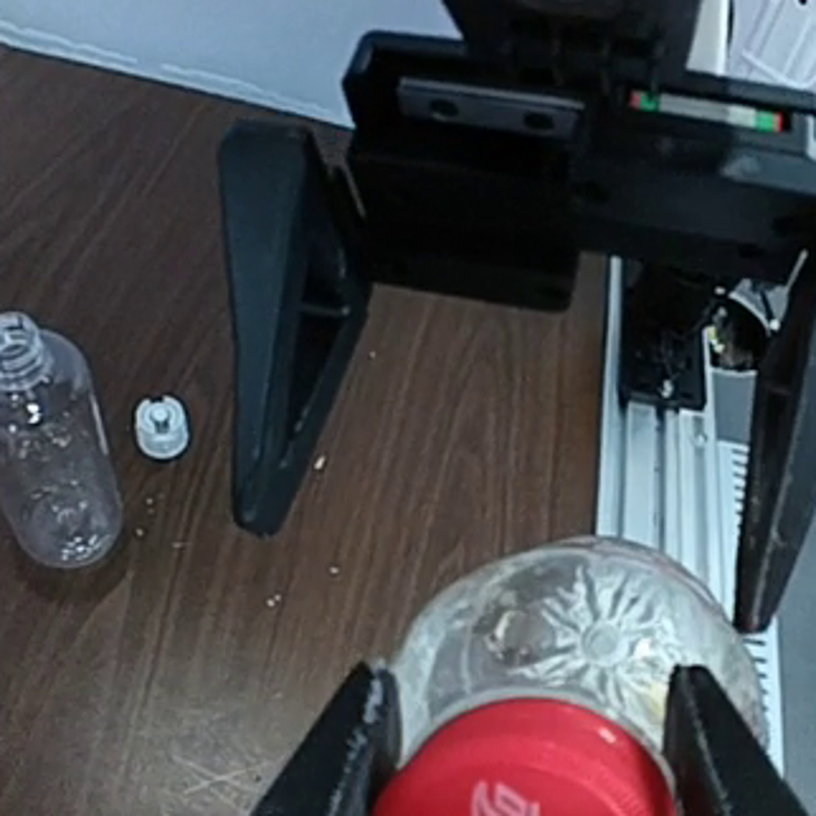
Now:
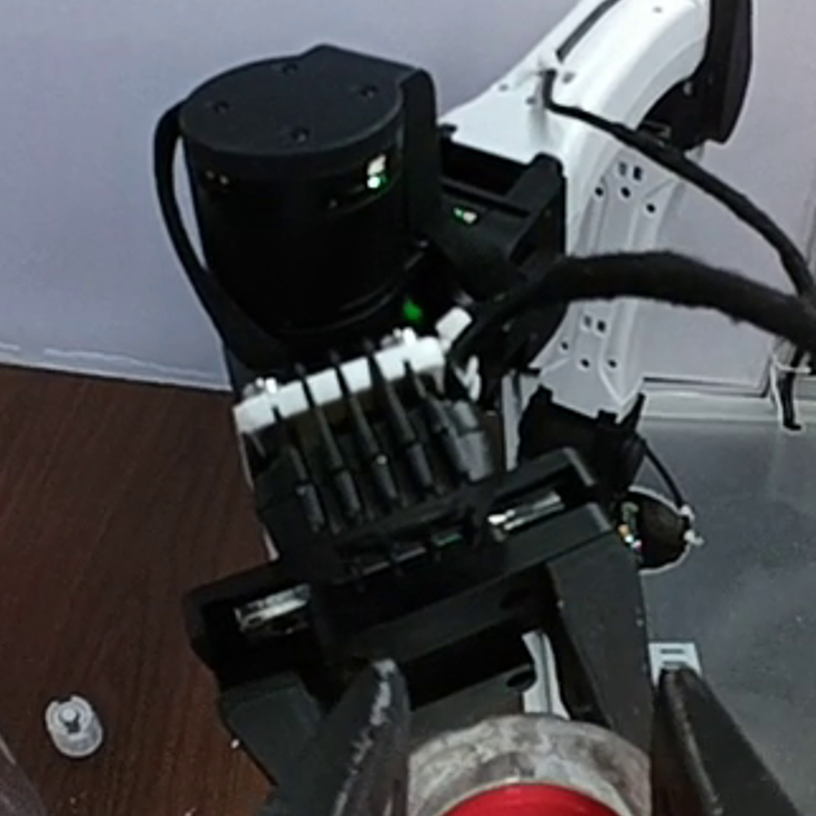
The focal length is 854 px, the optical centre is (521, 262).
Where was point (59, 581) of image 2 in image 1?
[160, 285]
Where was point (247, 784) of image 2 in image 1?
[325, 506]
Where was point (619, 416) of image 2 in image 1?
hidden
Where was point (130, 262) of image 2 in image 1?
out of view
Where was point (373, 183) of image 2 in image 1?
moved
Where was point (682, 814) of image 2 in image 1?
on the gripper
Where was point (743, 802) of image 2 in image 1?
on the gripper
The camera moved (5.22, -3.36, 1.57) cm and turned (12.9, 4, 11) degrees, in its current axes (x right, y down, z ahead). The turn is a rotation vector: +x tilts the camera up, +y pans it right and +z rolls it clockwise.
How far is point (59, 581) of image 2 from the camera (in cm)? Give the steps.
Match in image 1: (160, 285)
Lens distortion: too large to triangulate
Depth: about 53.6 cm
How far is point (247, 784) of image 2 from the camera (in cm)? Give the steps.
Match in image 1: (325, 506)
Lens distortion: too large to triangulate
Depth: about 43.0 cm
